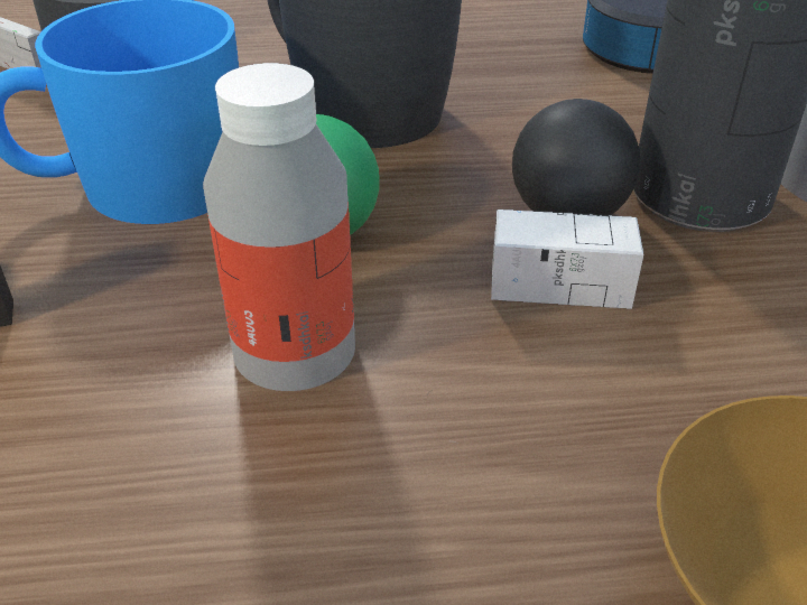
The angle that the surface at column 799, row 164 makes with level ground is 88°.
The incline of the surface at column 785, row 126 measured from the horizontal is 90°.
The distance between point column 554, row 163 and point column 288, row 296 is 5.5 in.
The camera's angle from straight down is 50°.
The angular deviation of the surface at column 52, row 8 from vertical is 0°.
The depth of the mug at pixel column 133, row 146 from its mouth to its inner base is 2.7 in.
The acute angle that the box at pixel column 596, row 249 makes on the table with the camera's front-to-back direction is 84°.
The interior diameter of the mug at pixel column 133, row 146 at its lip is 3.2 in.
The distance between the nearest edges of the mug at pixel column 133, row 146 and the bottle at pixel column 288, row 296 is 3.1 in.
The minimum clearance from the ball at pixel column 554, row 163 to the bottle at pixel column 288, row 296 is 3.9 in.
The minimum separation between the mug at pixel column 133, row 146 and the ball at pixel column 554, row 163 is 5.1 in.
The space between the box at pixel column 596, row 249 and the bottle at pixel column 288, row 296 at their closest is 2.4 in.
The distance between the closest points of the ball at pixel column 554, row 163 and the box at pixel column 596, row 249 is 0.5 in.
